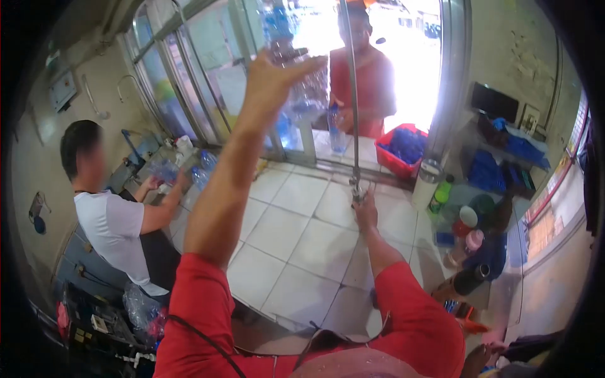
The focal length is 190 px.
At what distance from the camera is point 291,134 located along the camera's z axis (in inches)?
38.55

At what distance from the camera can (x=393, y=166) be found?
2.563 feet

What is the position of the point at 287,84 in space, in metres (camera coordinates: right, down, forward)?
(-0.018, -0.117, 0.200)

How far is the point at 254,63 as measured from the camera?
0.706 feet

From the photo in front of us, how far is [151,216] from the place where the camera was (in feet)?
2.07

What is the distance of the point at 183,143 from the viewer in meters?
1.22

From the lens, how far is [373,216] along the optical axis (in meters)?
0.64

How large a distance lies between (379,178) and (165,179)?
1154 millimetres

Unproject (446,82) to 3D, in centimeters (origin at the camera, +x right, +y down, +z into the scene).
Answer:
(40.9, -29.8, 38.1)

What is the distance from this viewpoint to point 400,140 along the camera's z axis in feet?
2.69

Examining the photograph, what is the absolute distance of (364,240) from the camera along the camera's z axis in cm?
62.3

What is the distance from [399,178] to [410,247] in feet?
1.03

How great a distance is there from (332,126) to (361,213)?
432mm

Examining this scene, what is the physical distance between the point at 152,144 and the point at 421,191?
7.308ft

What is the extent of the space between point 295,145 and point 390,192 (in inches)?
21.59

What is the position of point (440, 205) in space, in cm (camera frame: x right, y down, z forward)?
(49.3, 7.0, 57.0)

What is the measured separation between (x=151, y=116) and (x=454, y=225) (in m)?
2.27

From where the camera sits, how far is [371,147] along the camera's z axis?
3.033ft
